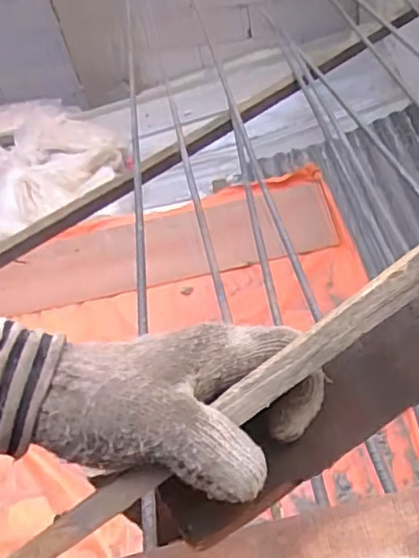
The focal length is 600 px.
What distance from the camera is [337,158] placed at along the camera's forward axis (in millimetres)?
2577

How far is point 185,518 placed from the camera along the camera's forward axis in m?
0.324

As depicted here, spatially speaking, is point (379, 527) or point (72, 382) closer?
point (72, 382)

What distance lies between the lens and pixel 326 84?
100.05 inches

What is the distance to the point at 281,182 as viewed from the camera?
2571 mm

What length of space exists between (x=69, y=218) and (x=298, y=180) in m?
1.470

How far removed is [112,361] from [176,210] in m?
2.540

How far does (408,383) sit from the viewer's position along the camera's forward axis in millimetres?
295

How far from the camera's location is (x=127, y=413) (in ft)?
0.824

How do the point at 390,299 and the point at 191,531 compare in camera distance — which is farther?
the point at 191,531

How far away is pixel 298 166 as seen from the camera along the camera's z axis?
8.326 ft

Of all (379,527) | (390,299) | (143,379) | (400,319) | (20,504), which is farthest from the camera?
(20,504)

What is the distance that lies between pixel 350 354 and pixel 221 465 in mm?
99

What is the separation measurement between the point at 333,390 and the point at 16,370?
151mm

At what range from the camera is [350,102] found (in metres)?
2.582

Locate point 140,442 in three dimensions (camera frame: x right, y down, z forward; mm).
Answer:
(-27, 65, 247)

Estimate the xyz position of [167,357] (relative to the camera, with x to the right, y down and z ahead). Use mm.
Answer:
(-19, 37, 283)

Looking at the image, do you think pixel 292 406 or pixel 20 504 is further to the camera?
pixel 20 504

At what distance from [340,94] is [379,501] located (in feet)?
7.925

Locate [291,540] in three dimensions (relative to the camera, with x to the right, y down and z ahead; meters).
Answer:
(0.058, 0.182, 0.421)

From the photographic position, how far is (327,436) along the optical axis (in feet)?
0.999

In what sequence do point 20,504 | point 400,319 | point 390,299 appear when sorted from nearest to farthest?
point 390,299, point 400,319, point 20,504

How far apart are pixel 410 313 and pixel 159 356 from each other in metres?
0.126
